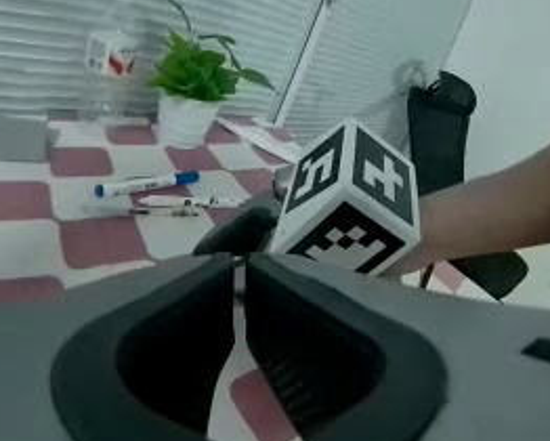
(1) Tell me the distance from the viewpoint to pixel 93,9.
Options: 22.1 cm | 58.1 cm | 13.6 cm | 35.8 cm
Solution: 35.8 cm
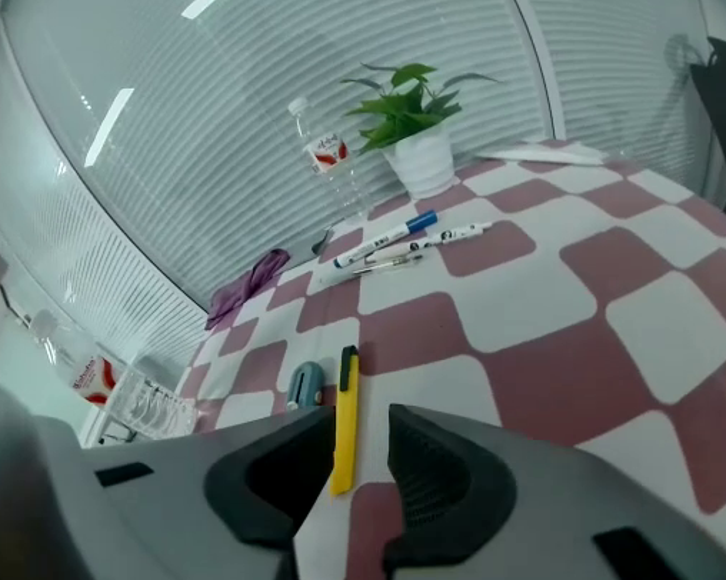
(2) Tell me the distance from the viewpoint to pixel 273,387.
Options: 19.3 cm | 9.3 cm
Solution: 19.3 cm
